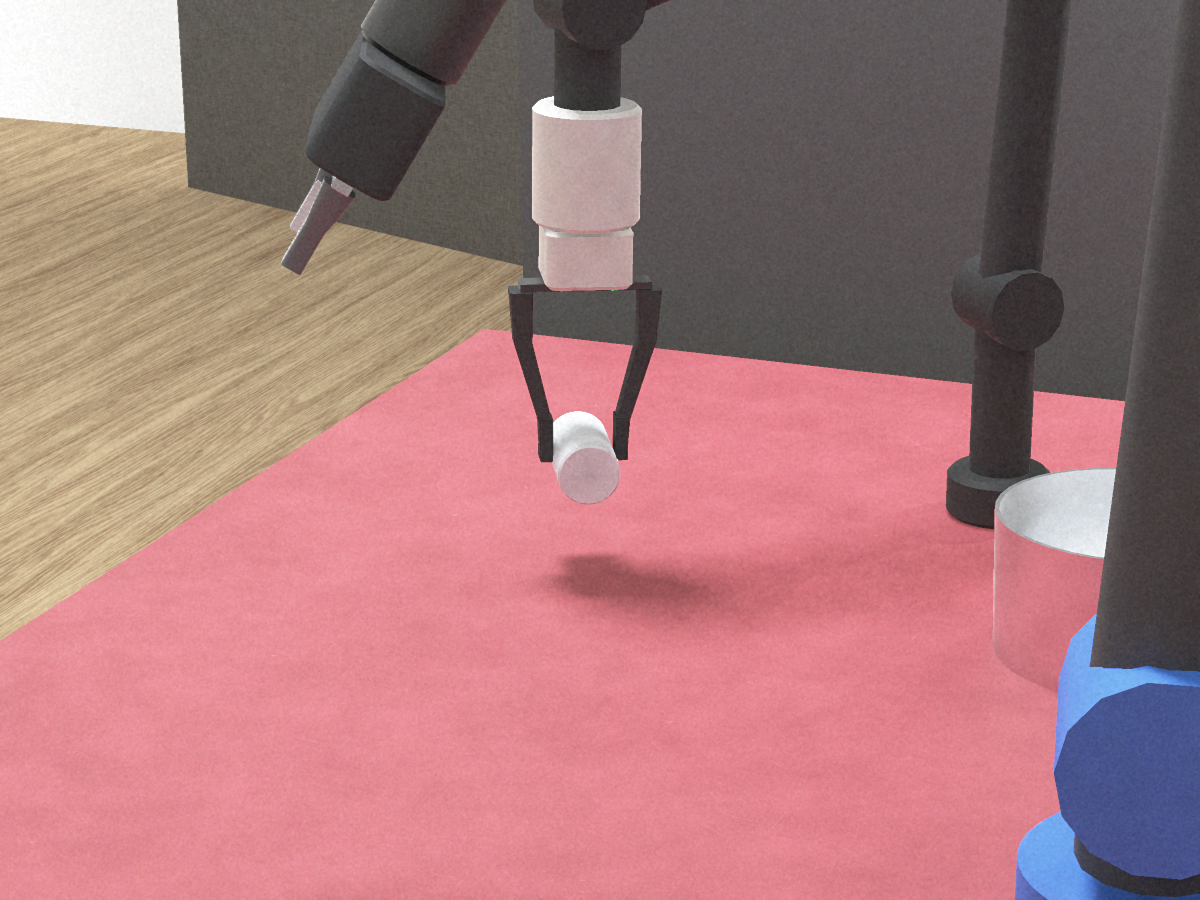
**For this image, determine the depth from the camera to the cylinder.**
1.77 m

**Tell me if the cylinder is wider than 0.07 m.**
Nope

